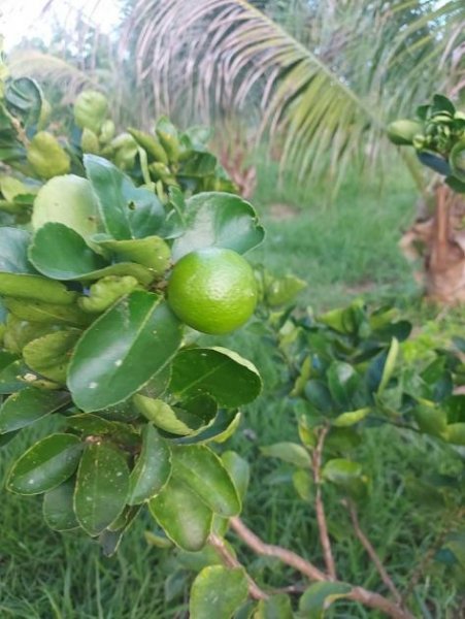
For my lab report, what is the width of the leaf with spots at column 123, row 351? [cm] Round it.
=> 4 cm.
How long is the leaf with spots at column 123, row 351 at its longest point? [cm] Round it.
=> 6 cm.
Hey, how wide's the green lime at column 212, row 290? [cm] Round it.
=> 4 cm.
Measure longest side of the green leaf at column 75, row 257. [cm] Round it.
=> 6 cm.
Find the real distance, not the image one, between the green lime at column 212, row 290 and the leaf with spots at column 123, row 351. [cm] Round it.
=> 5 cm.
